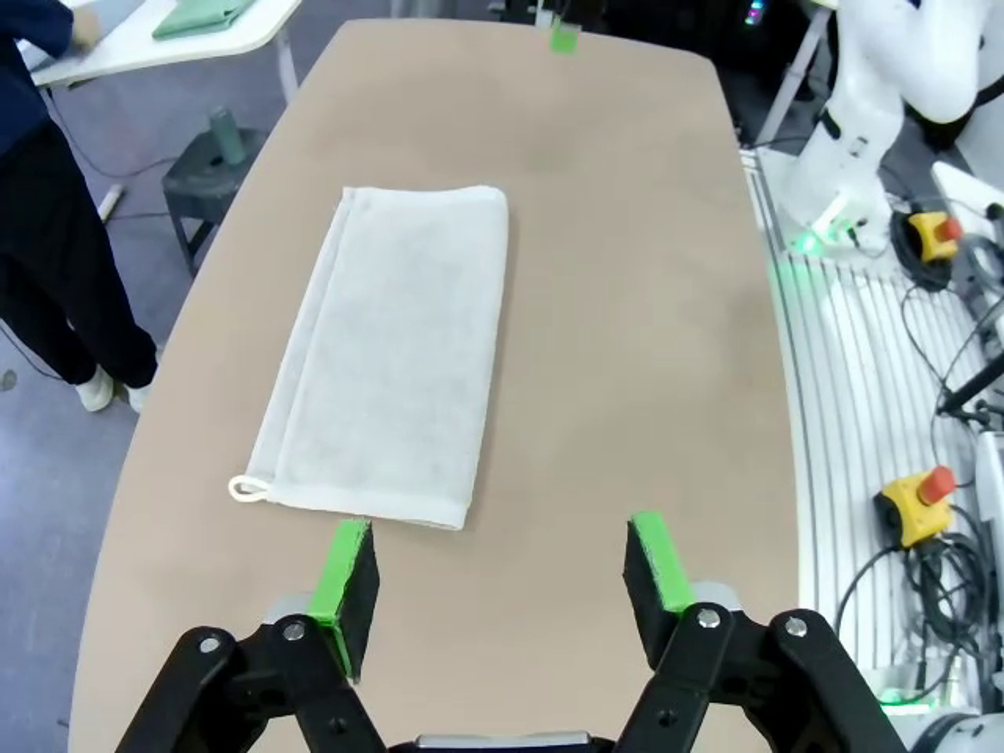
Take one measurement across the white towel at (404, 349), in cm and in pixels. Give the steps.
Actual span ≈ 19.0 cm
Edge pixels: (291, 334), (495, 362)
Apparent span = √((495 - 291)² + (362 - 334)²) = 206 px
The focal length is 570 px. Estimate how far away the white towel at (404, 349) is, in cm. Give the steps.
Distance from the camera = focal length · actual span / apparent span = 570 · 19.0 / 206 = 52.6 cm
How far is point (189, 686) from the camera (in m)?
0.08
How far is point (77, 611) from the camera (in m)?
1.13
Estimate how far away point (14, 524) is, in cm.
120.5
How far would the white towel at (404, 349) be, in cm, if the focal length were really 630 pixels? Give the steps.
Distance from the camera = focal length · actual span / apparent span = 630 · 19.0 / 206 = 58.1 cm
